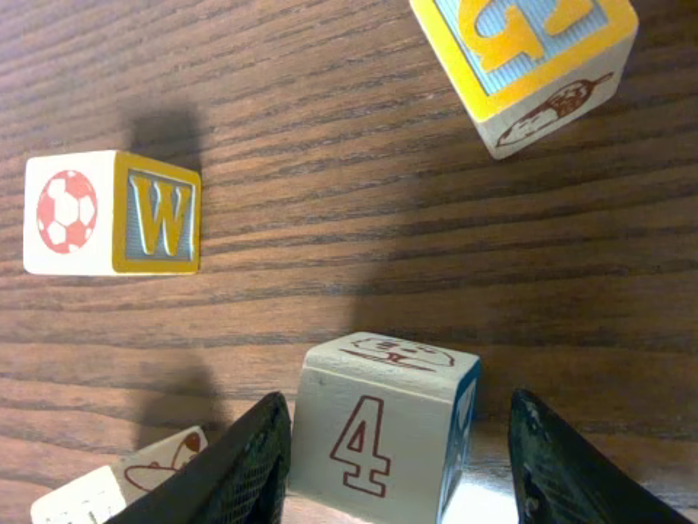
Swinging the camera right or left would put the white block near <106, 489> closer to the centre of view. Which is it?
Left
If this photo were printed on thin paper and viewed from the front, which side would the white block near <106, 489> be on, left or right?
Left
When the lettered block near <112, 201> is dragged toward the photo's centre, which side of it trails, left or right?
Left
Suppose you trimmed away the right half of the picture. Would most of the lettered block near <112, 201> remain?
Yes
